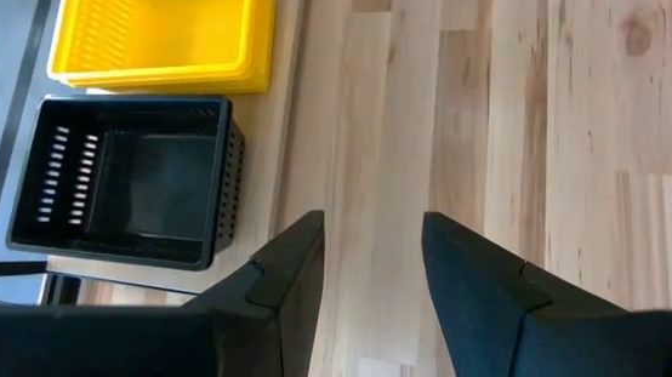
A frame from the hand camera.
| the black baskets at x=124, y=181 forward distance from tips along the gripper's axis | 20.8 cm |
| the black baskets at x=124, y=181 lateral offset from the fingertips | Left by 19.8 cm |
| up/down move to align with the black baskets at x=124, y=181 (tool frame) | Down by 7.2 cm |
